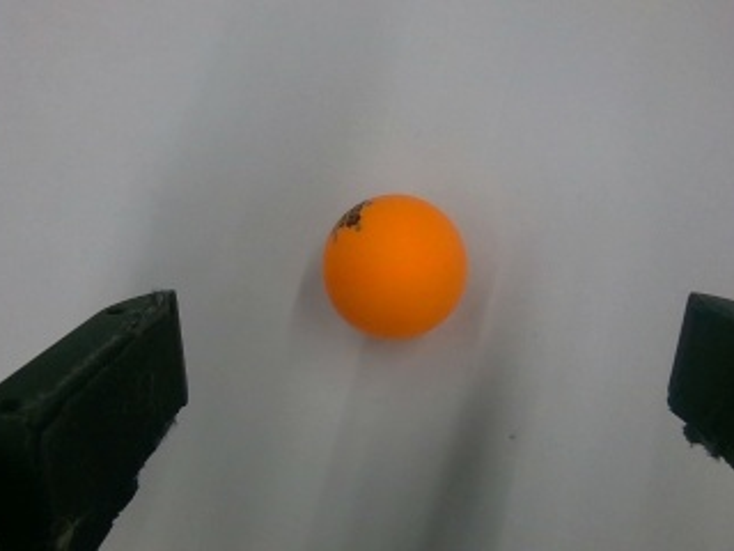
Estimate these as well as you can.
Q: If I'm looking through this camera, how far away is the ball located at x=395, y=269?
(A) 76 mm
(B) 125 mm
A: (B)
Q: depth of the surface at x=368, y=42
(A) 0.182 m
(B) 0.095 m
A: (A)
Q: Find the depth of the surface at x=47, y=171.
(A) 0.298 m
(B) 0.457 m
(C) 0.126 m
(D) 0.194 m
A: (D)
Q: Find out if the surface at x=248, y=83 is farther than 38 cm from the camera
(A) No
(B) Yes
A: (A)
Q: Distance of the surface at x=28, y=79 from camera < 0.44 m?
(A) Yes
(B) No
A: (A)
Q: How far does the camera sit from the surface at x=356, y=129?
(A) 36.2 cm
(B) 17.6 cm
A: (B)
